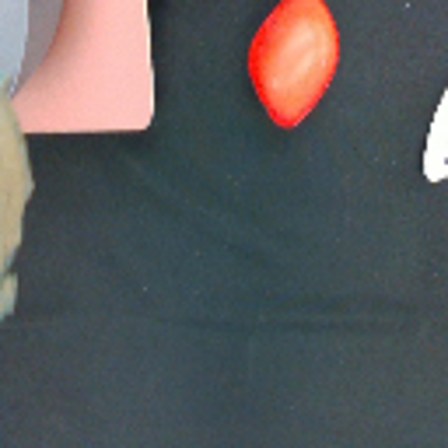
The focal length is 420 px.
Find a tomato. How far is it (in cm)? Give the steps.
Position in the image: (292, 61)
Endpoints: (250, 64), (337, 64)
Span in pixels = 337 - 250 = 87 px
True span: about 5.8 cm
Depth = focal length * true span / span in pixels = 420 * 5.8 / 87 = 28.0 cm
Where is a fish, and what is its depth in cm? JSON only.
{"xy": [435, 148], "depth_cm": 33.7}
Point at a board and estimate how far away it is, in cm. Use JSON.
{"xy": [89, 71], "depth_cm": 27.2}
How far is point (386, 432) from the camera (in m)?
0.43
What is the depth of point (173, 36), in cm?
31.2
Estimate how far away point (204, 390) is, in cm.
40.8
